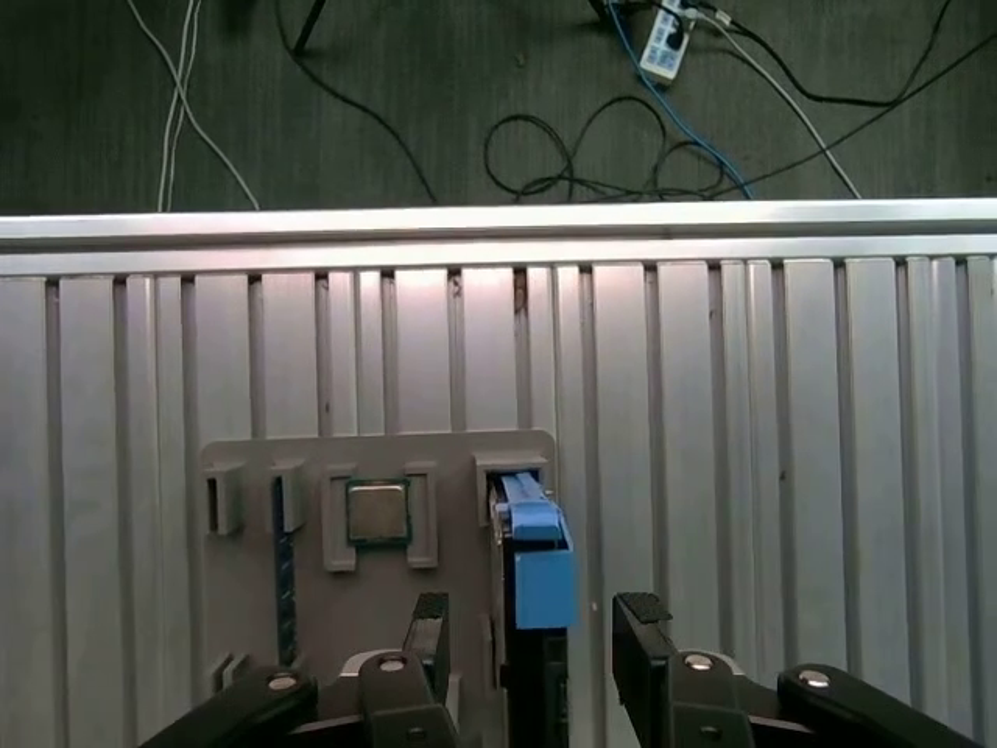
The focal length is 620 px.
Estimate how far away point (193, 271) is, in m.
0.370
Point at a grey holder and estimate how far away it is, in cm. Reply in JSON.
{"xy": [454, 460], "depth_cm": 36.3}
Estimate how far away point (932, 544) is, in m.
0.383
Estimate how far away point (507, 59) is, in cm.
122.6
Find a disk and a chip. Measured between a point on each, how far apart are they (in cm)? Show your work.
Disk: at (536, 563), depth ~ 21.3 cm
Chip: at (377, 510), depth ~ 34.9 cm
Gap across the image ~ 8.1 cm
Depth gap = 34.9 - 21.3 = 13.6 cm
Straight-line distance = sqrt(gap across the image**2 + depth gap**2) = sqrt(8.1**2 + 13.6**2) = 15.8 cm
